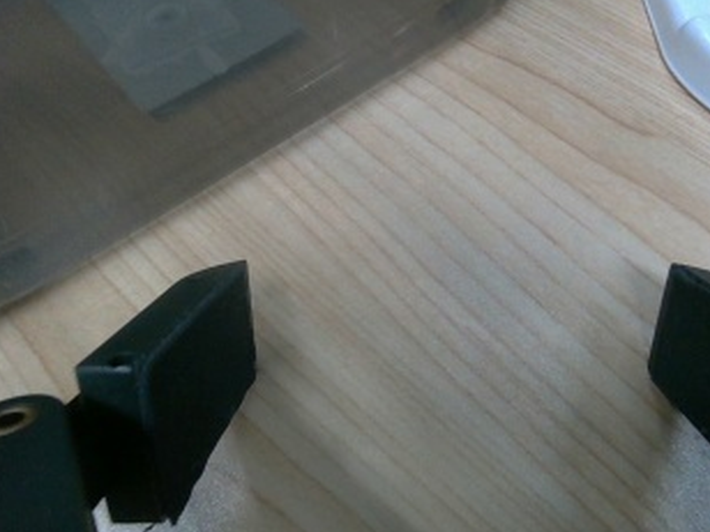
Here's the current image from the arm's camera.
- How far away does the surface at (x=706, y=323) sit from the point where this was shot? A rough figure will do. Reply in plain English.
- 0.07 metres.
- Who is nearer to the camera, the surface at (x=174, y=429) or the surface at (x=24, y=61)? Reply in plain English.
- The surface at (x=174, y=429) is in front.
- Tell me the distance from the viewpoint to the surface at (x=489, y=475). A rough figure will do. Reply in plain English.
- Estimated at 0.09 metres.
- Report the depth value at the surface at (x=393, y=58). A rough figure will do. Reply in plain English.
- Roughly 0.14 metres from the viewpoint.
- From the camera, how far is the surface at (x=314, y=118)? A rough figure will do. Reply in plain English.
- 0.13 metres from the camera.
